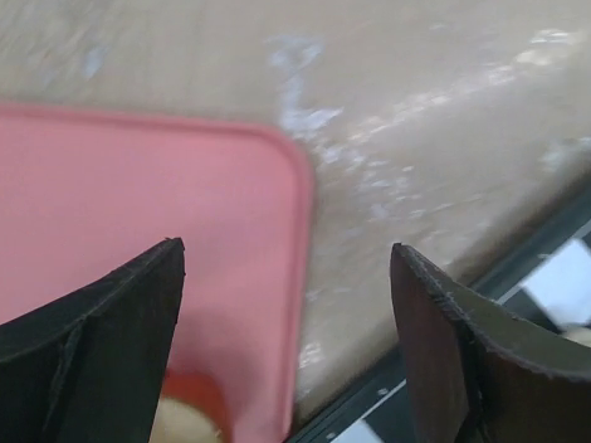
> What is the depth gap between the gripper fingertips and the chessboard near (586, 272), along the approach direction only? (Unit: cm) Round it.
4 centimeters.
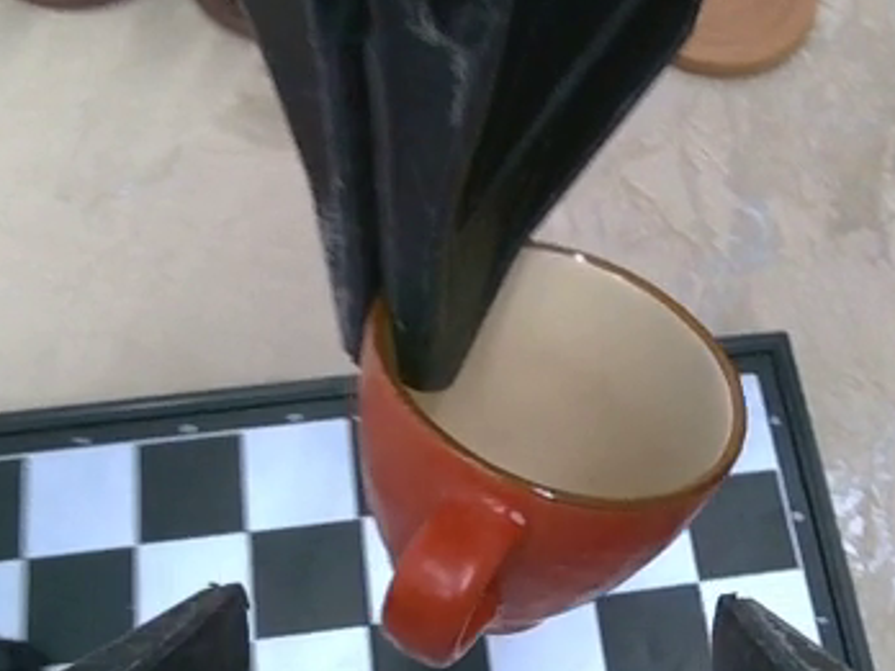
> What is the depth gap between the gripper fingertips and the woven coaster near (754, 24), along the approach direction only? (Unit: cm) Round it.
34 centimeters.
